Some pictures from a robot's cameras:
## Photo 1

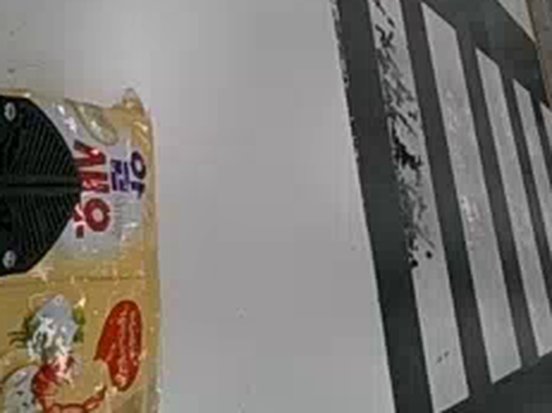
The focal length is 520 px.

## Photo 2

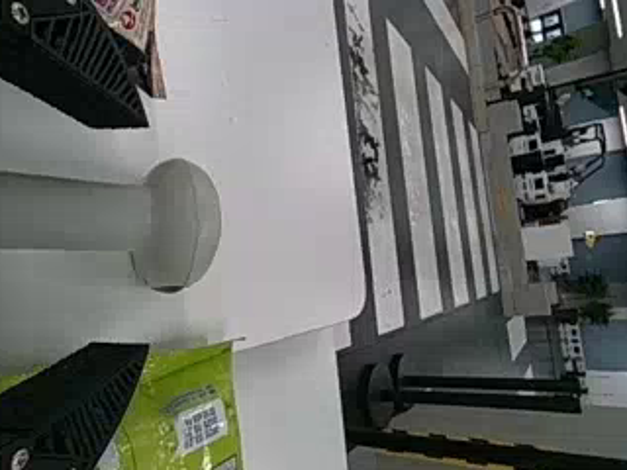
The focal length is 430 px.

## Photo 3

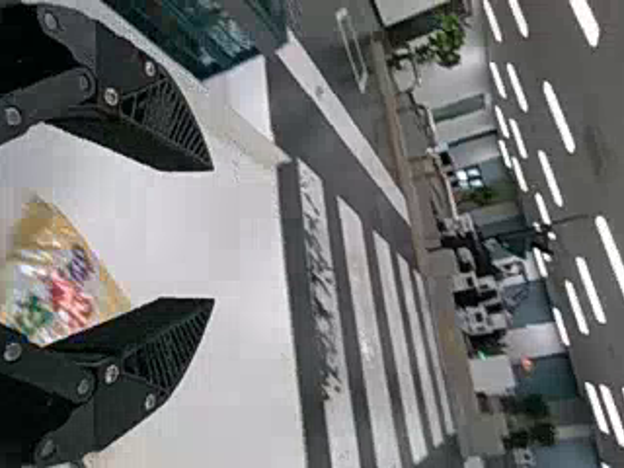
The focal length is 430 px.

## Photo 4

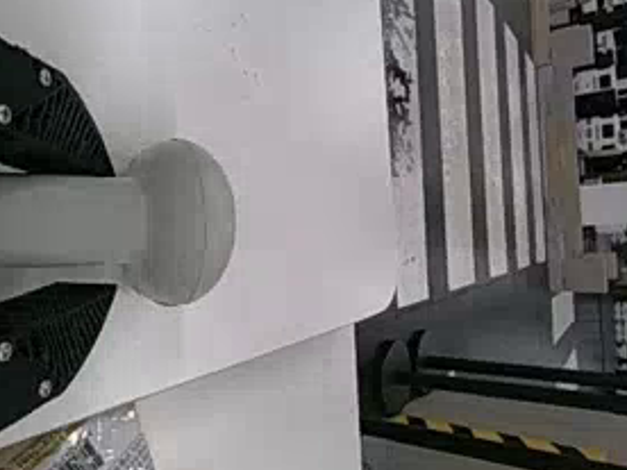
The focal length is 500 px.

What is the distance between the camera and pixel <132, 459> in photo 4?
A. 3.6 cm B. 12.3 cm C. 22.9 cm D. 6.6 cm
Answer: C.
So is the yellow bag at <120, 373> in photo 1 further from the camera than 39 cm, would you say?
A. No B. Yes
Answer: A.
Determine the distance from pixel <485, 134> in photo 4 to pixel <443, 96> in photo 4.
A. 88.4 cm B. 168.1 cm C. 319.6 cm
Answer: A.
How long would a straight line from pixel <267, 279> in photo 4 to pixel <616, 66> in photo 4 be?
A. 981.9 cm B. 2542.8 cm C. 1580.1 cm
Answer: A.
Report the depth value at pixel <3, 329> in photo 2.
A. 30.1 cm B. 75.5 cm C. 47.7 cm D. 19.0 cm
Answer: D.
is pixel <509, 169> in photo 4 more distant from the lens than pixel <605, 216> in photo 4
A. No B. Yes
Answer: A.
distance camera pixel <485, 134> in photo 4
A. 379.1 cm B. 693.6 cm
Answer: A.
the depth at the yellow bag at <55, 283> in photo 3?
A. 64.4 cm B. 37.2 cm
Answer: B.
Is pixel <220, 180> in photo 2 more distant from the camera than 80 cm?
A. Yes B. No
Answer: B.
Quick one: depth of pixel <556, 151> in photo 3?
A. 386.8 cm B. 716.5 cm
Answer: B.
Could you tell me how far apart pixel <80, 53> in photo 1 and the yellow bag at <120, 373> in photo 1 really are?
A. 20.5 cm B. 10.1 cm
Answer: A.
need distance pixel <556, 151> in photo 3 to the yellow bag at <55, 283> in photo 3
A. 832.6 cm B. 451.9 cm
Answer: A.
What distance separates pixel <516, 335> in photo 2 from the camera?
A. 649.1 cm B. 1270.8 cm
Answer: A.
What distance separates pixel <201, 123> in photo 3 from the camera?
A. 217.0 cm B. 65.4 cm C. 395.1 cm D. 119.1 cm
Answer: B.
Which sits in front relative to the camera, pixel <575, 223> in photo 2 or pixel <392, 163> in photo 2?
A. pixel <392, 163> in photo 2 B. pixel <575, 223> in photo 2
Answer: A.
